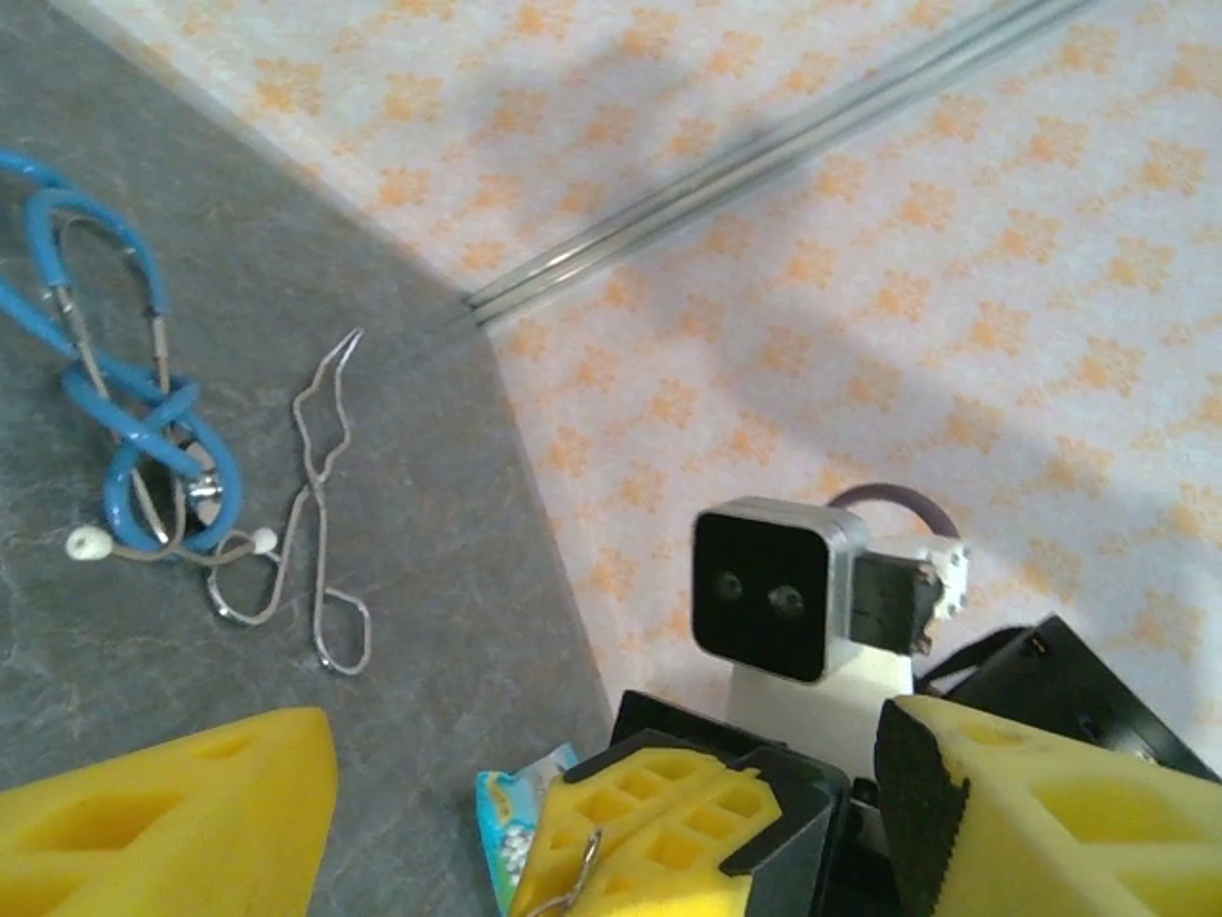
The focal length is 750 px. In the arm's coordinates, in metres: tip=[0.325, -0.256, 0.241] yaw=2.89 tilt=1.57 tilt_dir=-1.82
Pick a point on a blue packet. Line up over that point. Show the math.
Blue packet: at (501, 824)
Spot straight below the gripper: left of the picture
Gap right in the picture ~ 0.241 m
Gap up in the picture ~ 0.229 m
Picture right, in the arm's axes = (cos(yaw), sin(yaw)) = (cos(2.89), sin(2.89)) = (-0.969, 0.249)
Picture up, in the arm's axes = (-sin(yaw), cos(yaw)) = (-0.249, -0.969)
Move = gap right * picture right + gap up * picture up = 0.241 * (-0.969, 0.249) + 0.229 * (-0.249, -0.969) = (-0.291, -0.162) m
Target = tip + move = (0.325, -0.256) + (-0.291, -0.162) = (0.034, -0.418) m
Length of the move = sqrt((-0.291)**2 + (-0.162)**2) = 0.333 m
Lined up before moving (within 0.02 m)? 0.333 >= 0.02, so no
